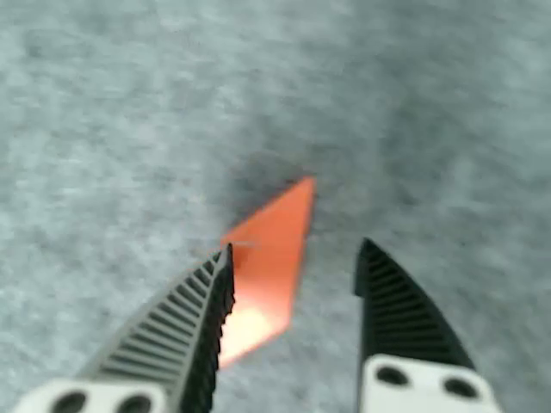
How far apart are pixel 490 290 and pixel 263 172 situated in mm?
94

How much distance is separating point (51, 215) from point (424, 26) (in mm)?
139

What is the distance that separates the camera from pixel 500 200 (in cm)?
13.8

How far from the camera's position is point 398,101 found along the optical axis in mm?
131

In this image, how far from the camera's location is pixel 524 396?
0.154 m

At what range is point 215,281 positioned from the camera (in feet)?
0.347

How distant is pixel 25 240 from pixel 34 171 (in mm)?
25

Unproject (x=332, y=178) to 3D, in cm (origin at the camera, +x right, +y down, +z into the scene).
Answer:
(2.2, -0.9, 13.5)

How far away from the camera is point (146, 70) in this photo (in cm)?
12.7

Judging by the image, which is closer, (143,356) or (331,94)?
(143,356)

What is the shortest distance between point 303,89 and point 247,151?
0.090 feet

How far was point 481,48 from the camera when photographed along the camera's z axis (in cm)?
12.8

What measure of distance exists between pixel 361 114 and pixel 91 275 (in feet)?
0.360

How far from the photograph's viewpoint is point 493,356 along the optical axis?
0.495 ft

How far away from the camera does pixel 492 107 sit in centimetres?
13.2

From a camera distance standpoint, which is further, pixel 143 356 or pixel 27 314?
pixel 27 314

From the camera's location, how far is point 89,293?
14.1 centimetres

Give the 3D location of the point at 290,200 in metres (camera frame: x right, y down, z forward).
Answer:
(0.008, -0.001, 0.129)

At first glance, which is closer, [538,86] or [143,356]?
[143,356]

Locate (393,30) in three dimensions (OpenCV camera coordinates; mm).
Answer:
(40, -55, 125)

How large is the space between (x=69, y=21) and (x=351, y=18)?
0.091m
